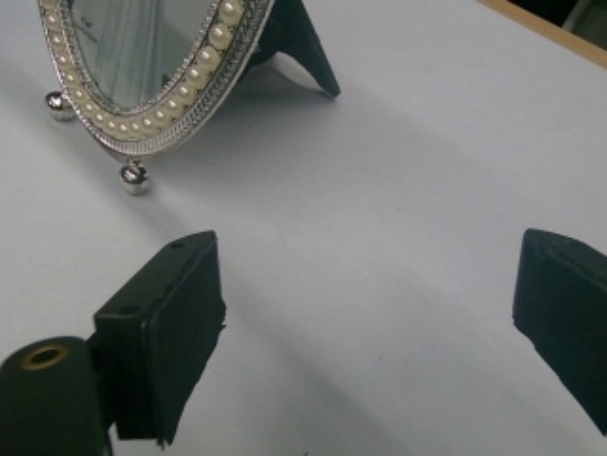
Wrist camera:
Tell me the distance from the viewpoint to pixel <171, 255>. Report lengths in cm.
About 8.6 cm.
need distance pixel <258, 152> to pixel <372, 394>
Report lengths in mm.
119 mm
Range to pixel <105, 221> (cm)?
I'd say 16.3 cm.
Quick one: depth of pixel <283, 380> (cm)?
It's roughly 13.6 cm from the lens.
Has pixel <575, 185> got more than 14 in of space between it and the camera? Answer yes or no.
No
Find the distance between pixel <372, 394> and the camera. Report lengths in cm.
I'd estimate 13.7 cm.
